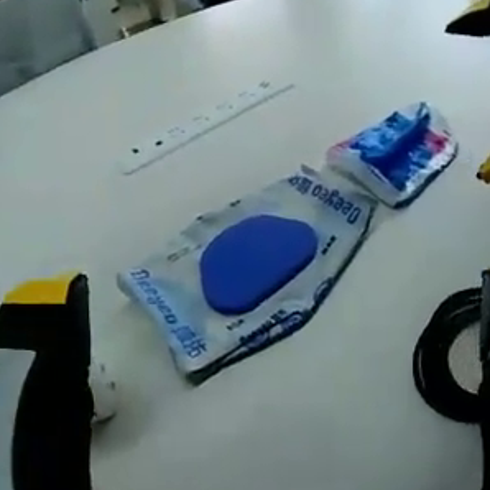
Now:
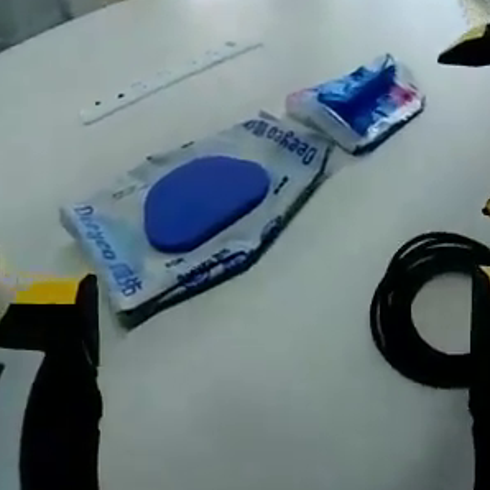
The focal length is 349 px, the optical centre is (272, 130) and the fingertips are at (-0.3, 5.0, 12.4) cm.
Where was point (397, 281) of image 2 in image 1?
[436, 330]
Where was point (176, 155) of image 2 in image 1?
[226, 214]
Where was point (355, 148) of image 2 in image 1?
[396, 203]
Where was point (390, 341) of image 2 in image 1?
[429, 384]
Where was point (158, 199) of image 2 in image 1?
[213, 261]
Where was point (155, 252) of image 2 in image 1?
[215, 314]
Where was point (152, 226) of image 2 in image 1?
[209, 288]
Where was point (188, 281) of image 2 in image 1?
[249, 342]
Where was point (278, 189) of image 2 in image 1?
[326, 249]
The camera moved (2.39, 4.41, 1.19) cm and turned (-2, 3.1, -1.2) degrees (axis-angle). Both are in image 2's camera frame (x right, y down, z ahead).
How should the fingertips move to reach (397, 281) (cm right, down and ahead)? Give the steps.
In image 1: (436, 330)
Lens distortion: too large to triangulate
Estimated depth ≈ 20.0 cm
Right of the camera ≈ 8.1 cm
Down from the camera ≈ 9.8 cm
From the fingertips = (right, down, depth) - fingertips = (8.1, 9.8, 20.0) - (-0.3, 5.0, 12.4) = (8.4, 4.8, 7.6) cm
If I closed now, would that point be between the fingertips? no
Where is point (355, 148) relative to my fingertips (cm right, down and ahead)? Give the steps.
In image 1: (396, 203)
Lens distortion: too large to triangulate
Estimated depth ≈ 31.3 cm
Right of the camera ≈ 7.7 cm
Down from the camera ≈ 1.7 cm
From the fingertips = (right, down, depth) - fingertips = (7.7, 1.7, 31.3) - (-0.3, 5.0, 12.4) = (8.0, -3.3, 18.9) cm
If I closed now, would that point be between the fingertips? no
